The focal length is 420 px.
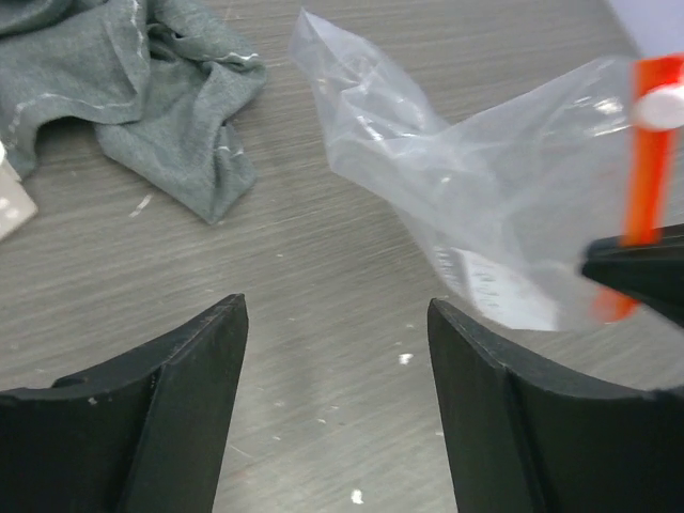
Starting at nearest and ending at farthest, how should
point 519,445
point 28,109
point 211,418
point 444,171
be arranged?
point 519,445
point 211,418
point 444,171
point 28,109

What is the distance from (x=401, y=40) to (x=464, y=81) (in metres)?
0.084

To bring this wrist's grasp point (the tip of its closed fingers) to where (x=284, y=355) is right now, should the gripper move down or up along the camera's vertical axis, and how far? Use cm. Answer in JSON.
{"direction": "down", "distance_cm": 5.5}

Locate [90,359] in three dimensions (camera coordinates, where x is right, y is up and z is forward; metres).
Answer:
(-0.169, -0.068, 0.279)

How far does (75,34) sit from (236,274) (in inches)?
8.15

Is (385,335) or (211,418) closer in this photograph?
(211,418)

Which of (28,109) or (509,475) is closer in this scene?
(509,475)

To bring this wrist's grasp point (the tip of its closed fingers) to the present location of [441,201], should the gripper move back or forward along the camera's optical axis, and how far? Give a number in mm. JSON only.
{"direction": "forward", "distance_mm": 67}

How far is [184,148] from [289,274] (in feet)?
0.414

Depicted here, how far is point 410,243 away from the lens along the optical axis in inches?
14.81

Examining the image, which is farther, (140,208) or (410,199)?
(140,208)

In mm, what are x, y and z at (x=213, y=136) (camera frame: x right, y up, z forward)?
(-94, 89, 305)

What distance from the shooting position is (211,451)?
0.358 ft

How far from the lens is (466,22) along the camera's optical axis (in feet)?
1.647

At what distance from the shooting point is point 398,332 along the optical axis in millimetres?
344

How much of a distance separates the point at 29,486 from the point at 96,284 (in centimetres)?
28.1

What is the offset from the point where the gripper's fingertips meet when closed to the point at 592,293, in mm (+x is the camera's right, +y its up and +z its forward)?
(127, 0, 58)

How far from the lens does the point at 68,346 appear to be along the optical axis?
278mm

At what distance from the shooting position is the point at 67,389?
6.7cm

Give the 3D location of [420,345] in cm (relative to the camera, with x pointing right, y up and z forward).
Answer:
(6.4, -7.2, 34.5)

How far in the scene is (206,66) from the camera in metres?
0.342

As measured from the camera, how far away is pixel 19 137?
291mm

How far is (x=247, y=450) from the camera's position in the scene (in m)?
0.285

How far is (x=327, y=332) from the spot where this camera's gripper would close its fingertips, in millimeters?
184

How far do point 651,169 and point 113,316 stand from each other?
1.035 feet

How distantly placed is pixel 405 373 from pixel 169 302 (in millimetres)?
188

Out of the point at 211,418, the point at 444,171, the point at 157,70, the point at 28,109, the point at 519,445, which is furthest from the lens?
the point at 157,70
